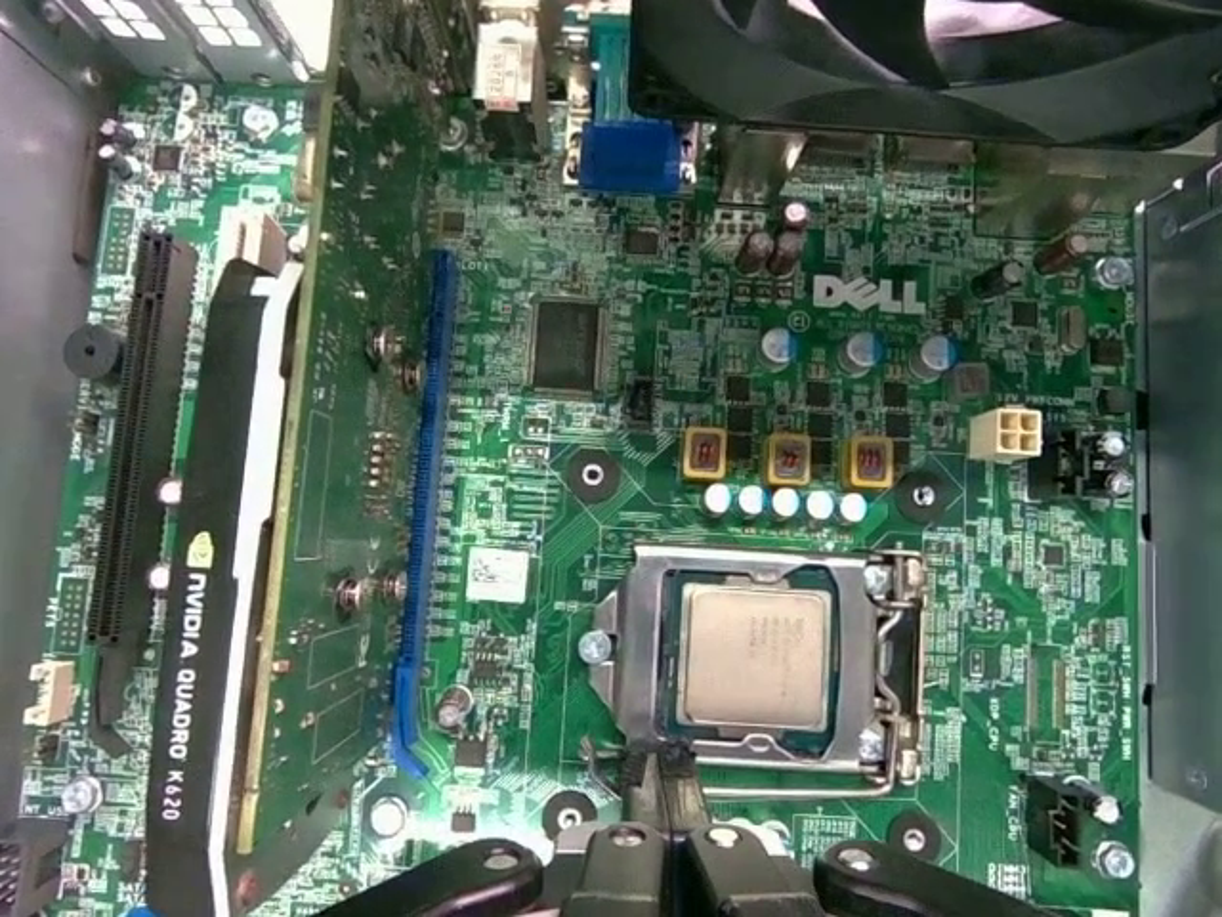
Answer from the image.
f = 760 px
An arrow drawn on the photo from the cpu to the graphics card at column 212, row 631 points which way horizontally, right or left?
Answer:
left
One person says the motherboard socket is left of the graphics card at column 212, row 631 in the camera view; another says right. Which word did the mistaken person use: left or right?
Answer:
left
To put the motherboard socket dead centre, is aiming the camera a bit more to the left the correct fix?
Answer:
no
